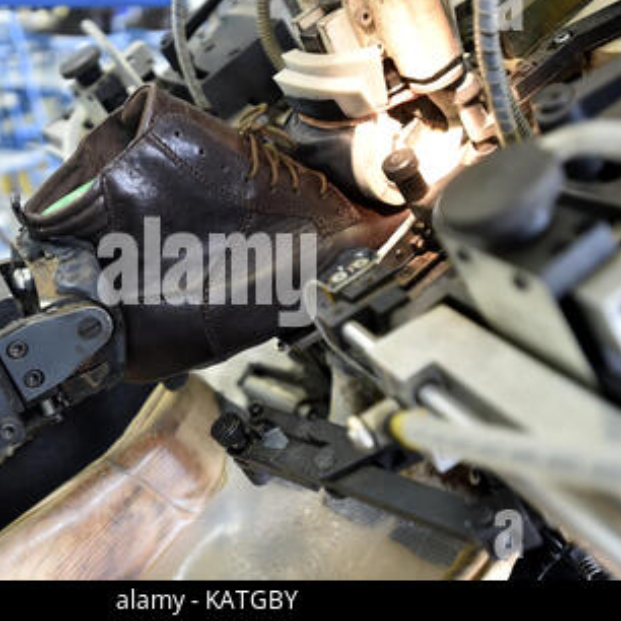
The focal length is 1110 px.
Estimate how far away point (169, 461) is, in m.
0.910
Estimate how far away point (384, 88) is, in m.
0.812
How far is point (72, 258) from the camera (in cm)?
77.7
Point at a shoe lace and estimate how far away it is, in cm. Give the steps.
Pixel: (270, 149)
Opposite edges: (242, 114), (321, 195)
Size in the image = √((321 - 242)² + (195 - 114)²) = 113 px
True size ≈ 9.2 cm
Depth = focal length · true size / size in the image = 1110 · 9.2 / 113 = 90.4 cm
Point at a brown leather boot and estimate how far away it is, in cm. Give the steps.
Pixel: (199, 205)
Opposite edges: (53, 177), (378, 246)
Size in the image = √((378 - 53)² + (246 - 177)²) = 332 px
True size ≈ 23.8 cm
Depth = focal length · true size / size in the image = 1110 · 23.8 / 332 = 79.6 cm
